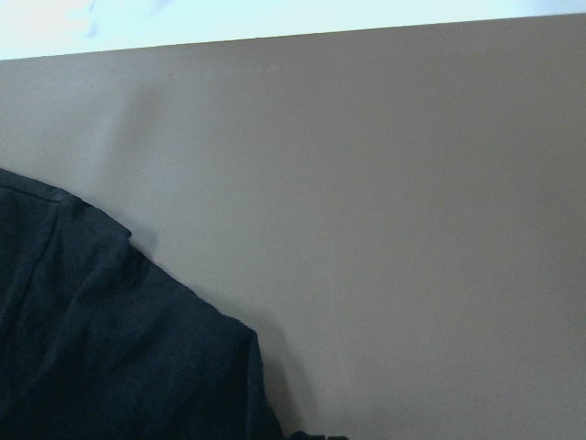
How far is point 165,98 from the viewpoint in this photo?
297 millimetres

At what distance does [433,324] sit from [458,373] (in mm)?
24

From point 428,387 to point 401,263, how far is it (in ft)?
0.20

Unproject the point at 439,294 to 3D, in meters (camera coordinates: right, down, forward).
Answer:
(0.073, 0.038, 0.213)

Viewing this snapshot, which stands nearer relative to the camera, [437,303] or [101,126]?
[437,303]

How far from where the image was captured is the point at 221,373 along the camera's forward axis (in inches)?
7.74

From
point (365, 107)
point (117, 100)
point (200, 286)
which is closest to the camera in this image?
point (200, 286)

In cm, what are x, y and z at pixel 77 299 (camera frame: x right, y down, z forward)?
(-11.1, 4.1, 21.7)

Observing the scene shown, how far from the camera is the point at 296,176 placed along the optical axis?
0.26m

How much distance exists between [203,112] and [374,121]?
11.5cm

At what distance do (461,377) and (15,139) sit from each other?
31.2 centimetres

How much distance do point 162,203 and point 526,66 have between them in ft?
0.84

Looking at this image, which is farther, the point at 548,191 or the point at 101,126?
the point at 101,126

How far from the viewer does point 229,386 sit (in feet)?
0.64

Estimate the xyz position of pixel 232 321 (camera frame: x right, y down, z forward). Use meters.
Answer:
(-0.030, 0.049, 0.204)

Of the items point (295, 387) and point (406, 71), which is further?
point (406, 71)

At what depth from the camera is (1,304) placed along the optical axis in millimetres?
226

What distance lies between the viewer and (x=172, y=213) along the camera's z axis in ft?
0.82

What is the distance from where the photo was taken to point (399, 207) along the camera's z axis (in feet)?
0.79

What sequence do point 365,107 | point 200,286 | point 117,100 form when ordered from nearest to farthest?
1. point 200,286
2. point 365,107
3. point 117,100

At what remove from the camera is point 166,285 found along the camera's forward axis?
224 millimetres

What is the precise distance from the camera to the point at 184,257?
237 mm

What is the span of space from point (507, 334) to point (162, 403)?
6.48 inches
